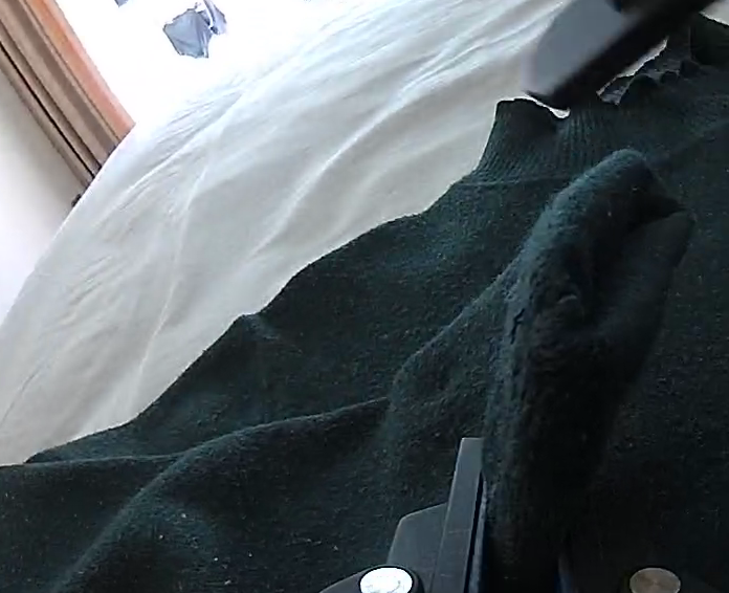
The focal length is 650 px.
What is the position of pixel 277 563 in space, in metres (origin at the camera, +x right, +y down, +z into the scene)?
(-0.026, 0.071, 0.166)

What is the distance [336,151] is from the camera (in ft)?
1.356

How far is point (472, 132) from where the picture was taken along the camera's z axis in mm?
328

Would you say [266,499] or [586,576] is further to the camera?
[266,499]

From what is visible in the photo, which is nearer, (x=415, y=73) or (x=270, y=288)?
(x=270, y=288)

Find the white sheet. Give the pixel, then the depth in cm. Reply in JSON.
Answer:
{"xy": [329, 121], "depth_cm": 47.5}

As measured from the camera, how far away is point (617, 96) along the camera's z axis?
25.9 cm

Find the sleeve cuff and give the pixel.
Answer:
(580, 299)

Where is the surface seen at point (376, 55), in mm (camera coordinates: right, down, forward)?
(4, -220, 570)

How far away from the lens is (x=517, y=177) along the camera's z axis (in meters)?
0.256

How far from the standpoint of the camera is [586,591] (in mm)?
75

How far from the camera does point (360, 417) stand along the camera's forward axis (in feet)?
0.638

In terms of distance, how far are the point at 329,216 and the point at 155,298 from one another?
130 mm

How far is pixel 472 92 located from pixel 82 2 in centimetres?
323.5

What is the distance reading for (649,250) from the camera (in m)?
0.118

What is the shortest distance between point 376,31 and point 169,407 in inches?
20.67

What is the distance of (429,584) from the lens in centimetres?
8.3

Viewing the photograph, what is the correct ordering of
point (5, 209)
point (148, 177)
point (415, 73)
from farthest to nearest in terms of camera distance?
point (5, 209) → point (148, 177) → point (415, 73)

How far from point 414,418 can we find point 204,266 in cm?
23.2
